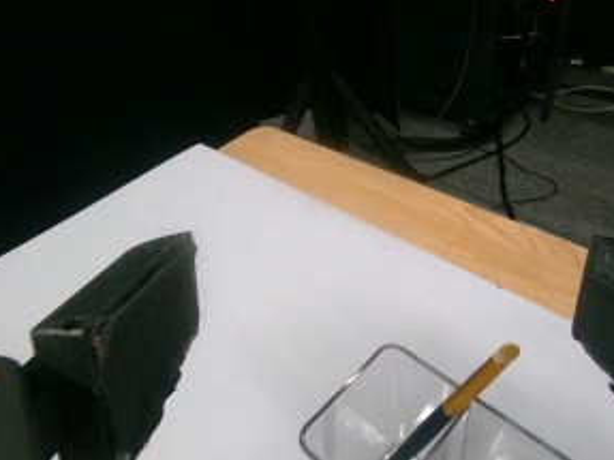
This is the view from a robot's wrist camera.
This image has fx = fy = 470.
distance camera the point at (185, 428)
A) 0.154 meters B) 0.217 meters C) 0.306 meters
C)
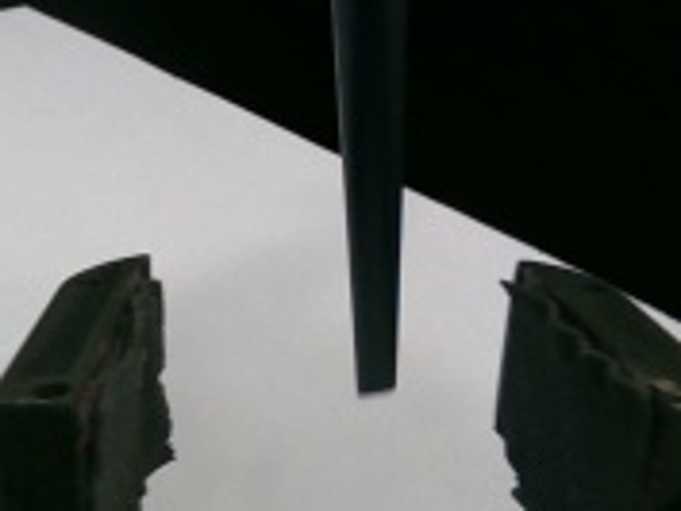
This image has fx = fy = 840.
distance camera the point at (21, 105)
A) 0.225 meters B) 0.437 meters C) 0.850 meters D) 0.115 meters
B)
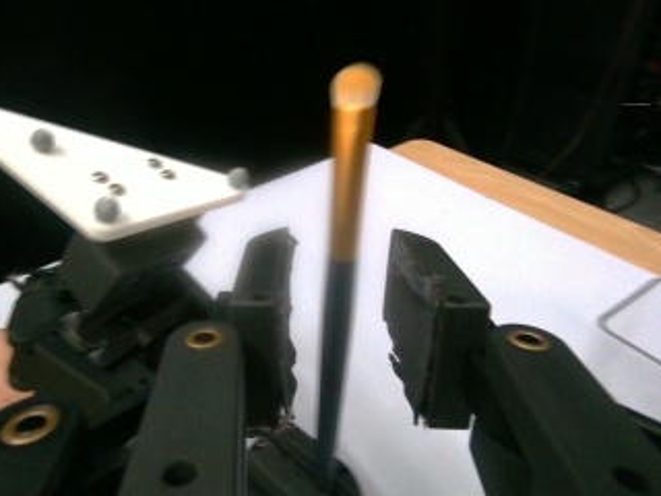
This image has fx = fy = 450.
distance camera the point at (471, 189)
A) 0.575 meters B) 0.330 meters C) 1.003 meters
A)
